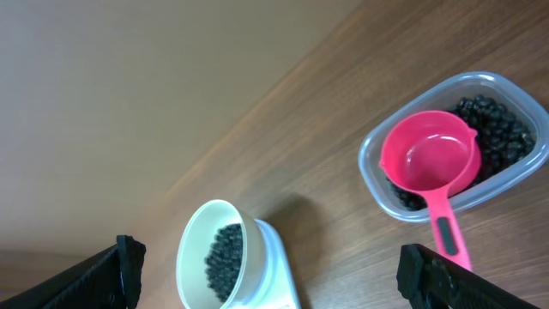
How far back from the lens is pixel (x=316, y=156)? About 47.0 centimetres from the camera.
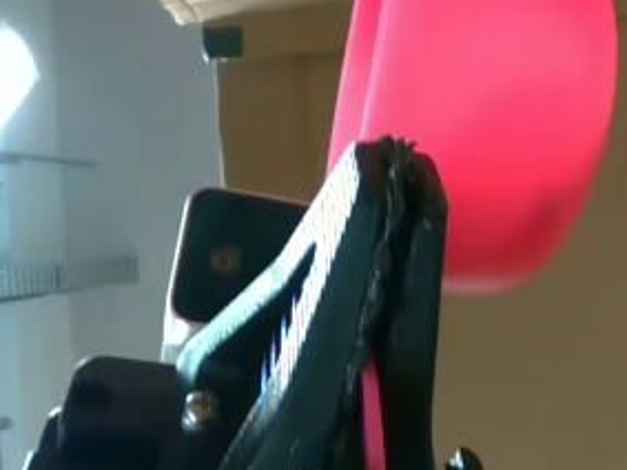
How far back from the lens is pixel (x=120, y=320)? About 247.5 centimetres from the camera.
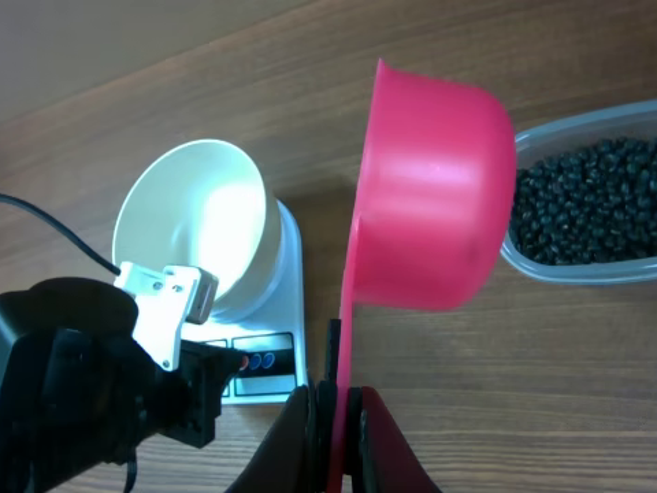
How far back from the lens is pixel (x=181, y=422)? About 32.8 centimetres from the camera.
